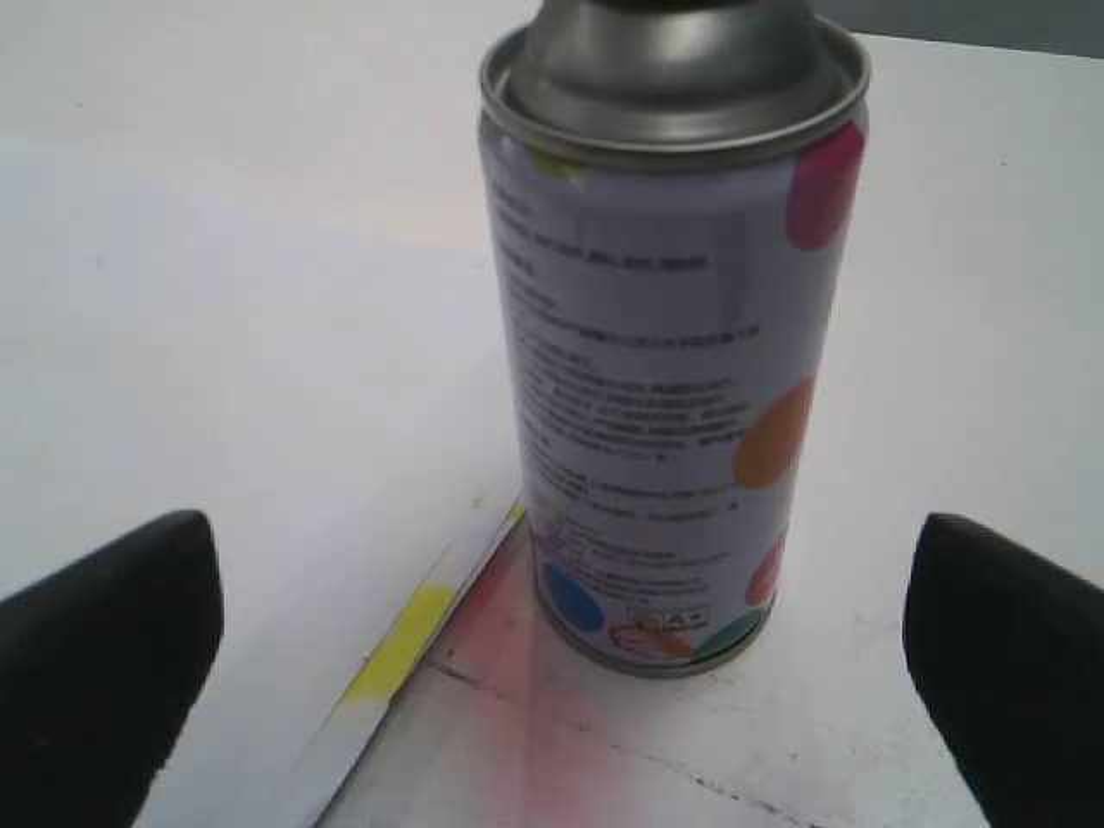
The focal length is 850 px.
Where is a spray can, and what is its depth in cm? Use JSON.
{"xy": [664, 330], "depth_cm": 12.5}
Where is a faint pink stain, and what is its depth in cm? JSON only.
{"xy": [570, 727], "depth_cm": 18.7}
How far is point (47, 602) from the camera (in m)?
0.090
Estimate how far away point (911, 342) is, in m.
0.278
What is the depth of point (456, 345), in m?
0.282
